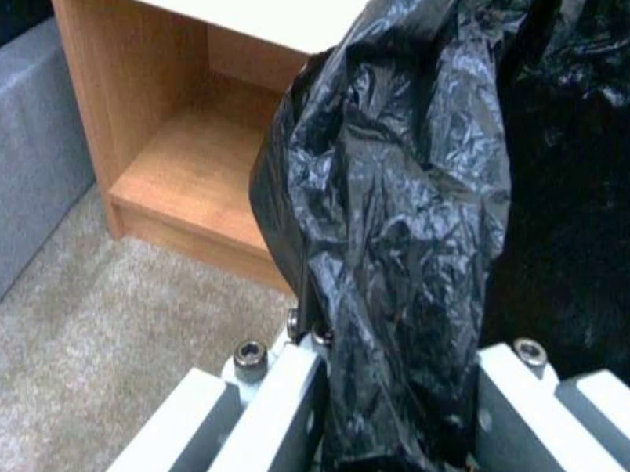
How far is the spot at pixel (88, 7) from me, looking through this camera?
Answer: 430mm.
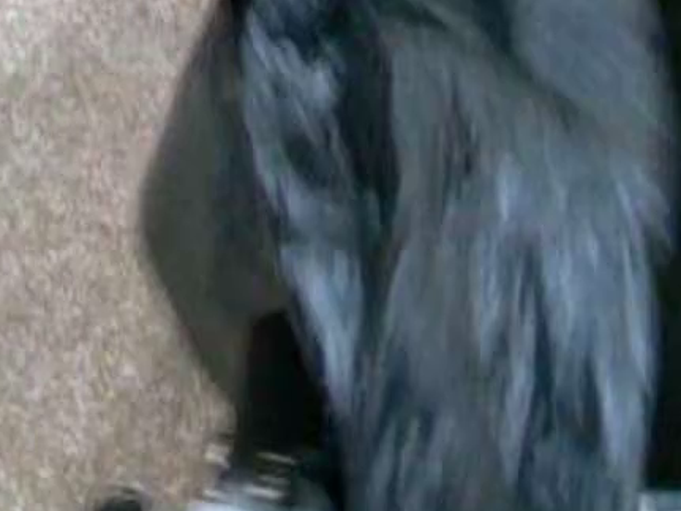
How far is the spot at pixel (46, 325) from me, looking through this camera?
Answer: 351mm.
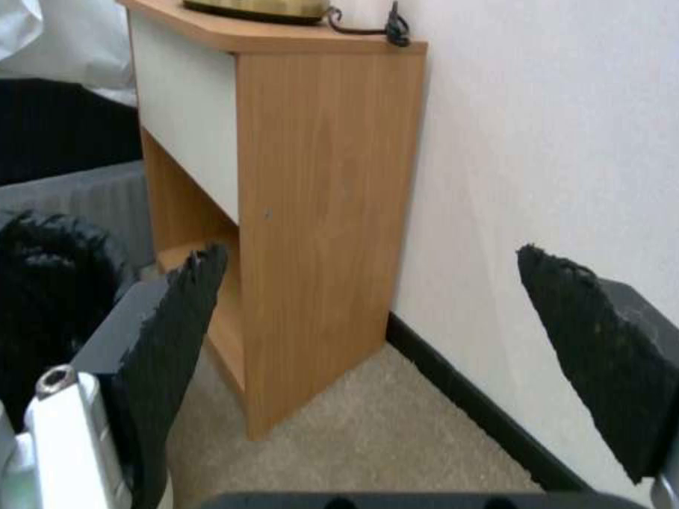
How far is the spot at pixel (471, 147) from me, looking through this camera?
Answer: 536mm.
